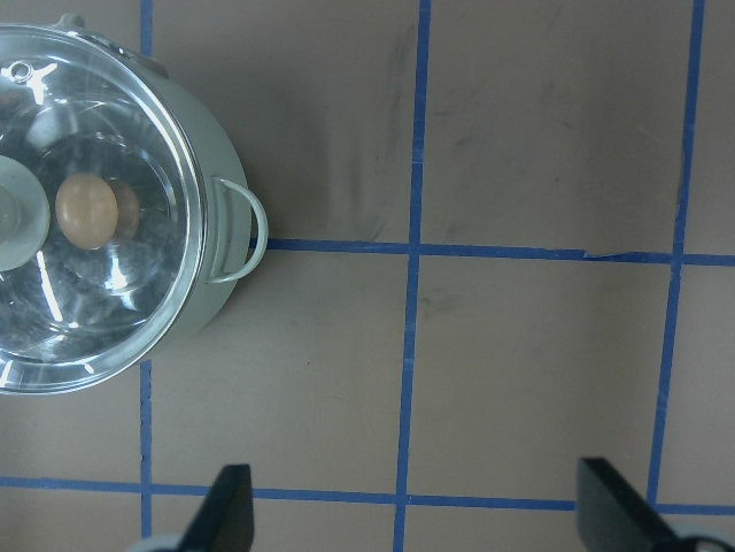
depth check: the spot at (x=10, y=358) beyond the spot at (x=209, y=51)? -> No.
Estimate depth: the spot at (x=419, y=353). Use cm. Just the number. -> 48.7
The spot at (x=10, y=358) is how far from the spot at (x=662, y=429) in cm? Just the number. -> 54.6
Estimate the distance that separates the spot at (x=209, y=51) and the spot at (x=488, y=449). Use cm. Just the number. -> 43.7
Measure the straight-line distance from the spot at (x=419, y=353) to the spot at (x=269, y=112). Use cm. Just the number. -> 25.4
Need depth of the spot at (x=488, y=449) from the camera. Use cm. Just the number. -> 49.6
